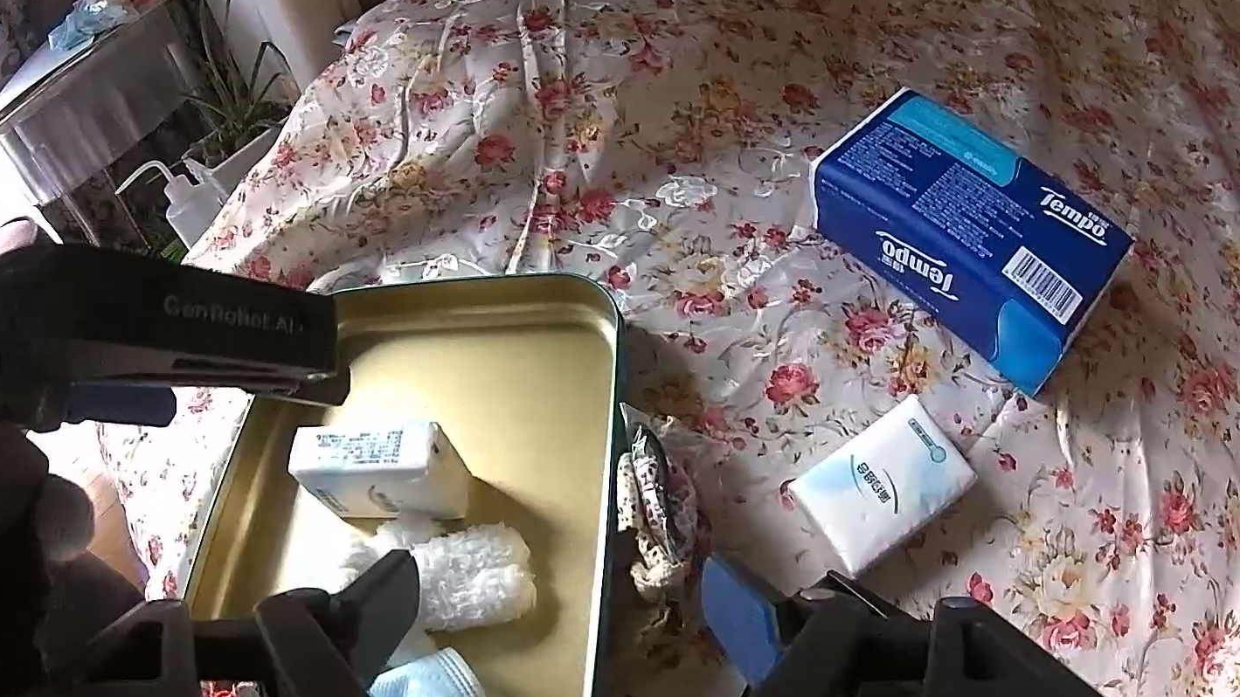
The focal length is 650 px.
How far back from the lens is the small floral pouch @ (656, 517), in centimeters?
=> about 24.6 centimeters
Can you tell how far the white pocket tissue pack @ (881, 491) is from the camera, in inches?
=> about 9.8 inches
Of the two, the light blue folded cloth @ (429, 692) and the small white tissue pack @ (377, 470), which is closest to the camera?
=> the light blue folded cloth
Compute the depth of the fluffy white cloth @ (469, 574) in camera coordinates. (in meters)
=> about 0.269 meters
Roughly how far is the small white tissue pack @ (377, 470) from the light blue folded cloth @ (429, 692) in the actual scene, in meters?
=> about 0.095 meters
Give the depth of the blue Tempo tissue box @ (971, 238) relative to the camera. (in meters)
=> about 0.246 meters
